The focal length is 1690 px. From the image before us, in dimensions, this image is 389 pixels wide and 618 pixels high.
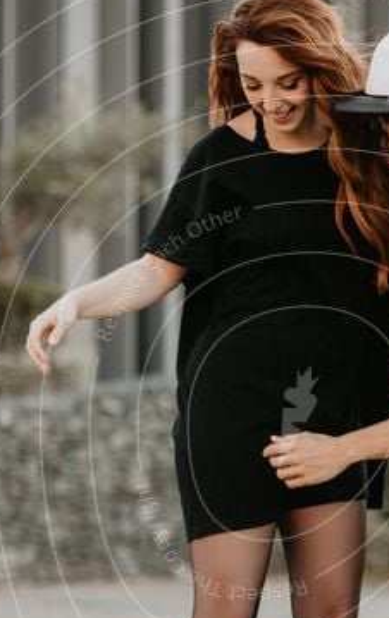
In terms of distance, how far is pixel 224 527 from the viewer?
3464 mm

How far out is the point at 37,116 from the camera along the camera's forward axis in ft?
55.6

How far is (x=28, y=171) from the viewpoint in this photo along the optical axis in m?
15.3

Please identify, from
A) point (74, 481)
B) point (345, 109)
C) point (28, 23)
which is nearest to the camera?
point (345, 109)

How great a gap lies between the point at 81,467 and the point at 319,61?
10.8 m

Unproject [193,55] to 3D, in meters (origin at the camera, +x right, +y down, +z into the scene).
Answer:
(0.00, -2.48, 16.95)

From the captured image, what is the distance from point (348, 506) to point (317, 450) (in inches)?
14.4

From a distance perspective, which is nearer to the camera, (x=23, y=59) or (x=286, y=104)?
(x=286, y=104)

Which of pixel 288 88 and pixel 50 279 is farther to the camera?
pixel 50 279

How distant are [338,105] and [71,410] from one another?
10921mm

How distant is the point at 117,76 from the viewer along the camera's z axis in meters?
17.4

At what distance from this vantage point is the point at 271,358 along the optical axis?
3.49m

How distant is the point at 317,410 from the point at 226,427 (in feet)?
0.66

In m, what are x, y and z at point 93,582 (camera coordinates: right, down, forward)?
(-0.80, 2.17, 13.34)

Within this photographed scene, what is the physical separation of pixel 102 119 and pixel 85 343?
2.17 meters

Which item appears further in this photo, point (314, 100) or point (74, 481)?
point (74, 481)

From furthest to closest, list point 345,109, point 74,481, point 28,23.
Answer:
point 28,23
point 74,481
point 345,109

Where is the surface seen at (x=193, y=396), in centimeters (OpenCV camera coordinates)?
(0, 18, 352)

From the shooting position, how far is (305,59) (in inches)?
136

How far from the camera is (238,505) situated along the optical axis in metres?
3.46

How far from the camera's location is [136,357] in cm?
1764

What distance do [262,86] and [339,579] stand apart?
104 centimetres

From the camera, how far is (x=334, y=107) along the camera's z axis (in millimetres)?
3461
